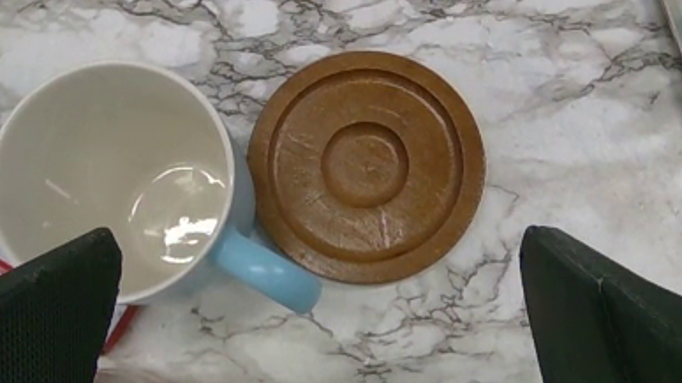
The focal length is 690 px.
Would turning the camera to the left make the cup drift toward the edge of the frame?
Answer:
No.
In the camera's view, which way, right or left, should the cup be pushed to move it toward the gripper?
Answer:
Right.
